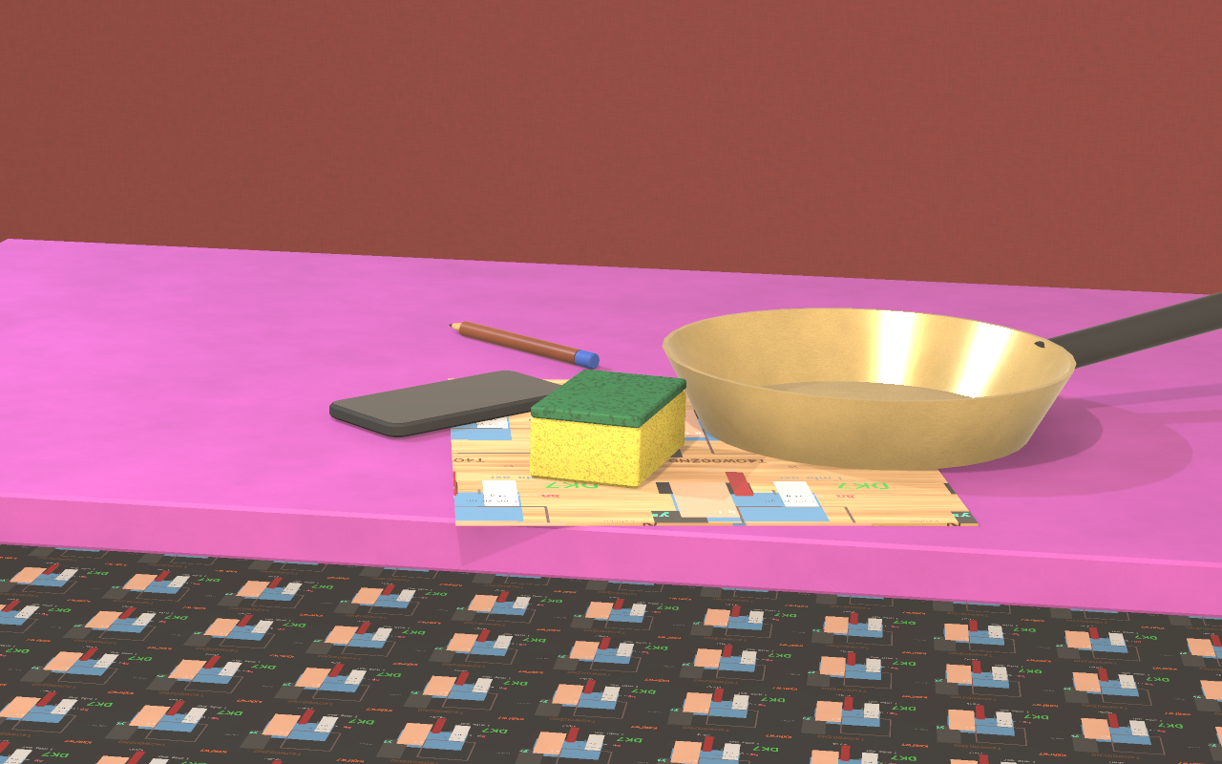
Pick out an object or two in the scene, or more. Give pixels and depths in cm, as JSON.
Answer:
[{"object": "phone", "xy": [444, 403], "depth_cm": 144.3}, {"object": "pen", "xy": [527, 344], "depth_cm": 161.1}]

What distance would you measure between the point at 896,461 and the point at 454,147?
3132mm

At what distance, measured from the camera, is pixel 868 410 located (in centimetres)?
132.8

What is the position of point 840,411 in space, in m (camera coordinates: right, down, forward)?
(0.124, 0.016, 1.331)

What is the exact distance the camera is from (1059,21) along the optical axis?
12.948 feet

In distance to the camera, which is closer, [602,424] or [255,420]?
[602,424]

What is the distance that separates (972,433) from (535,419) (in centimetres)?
24.1

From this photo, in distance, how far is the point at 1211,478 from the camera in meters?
1.361

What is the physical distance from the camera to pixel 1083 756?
3.239 meters

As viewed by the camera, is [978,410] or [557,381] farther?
[557,381]

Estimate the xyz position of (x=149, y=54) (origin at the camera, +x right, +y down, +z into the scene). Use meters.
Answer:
(-0.867, -0.614, 4.630)

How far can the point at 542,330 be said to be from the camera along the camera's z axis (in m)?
1.683

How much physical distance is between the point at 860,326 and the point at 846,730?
183.8 cm

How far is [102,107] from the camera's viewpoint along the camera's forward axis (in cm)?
469.5

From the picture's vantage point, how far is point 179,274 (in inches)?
72.43

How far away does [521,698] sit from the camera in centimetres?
339.4

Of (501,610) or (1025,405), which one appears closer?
(1025,405)

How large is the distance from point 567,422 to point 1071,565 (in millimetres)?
276
